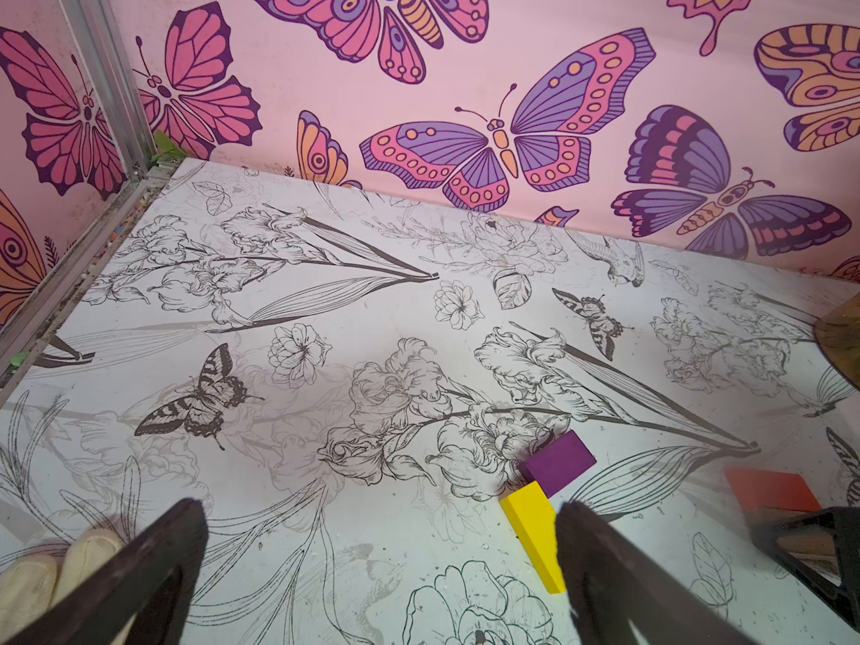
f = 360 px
Tell me the distance from the viewpoint to the purple block at (566, 458). In cm, please. Tell me briefly.
Approximately 29.5 centimeters.
Would the gripper still be short of the yellow rectangular block at (530, 511) after advancing 25 centimeters in the direction it points? (Y/N)
N
Should you shift left or right to be lined up with the purple block at (566, 458)? Tell me briefly.
For the purple block at (566, 458), it's right.
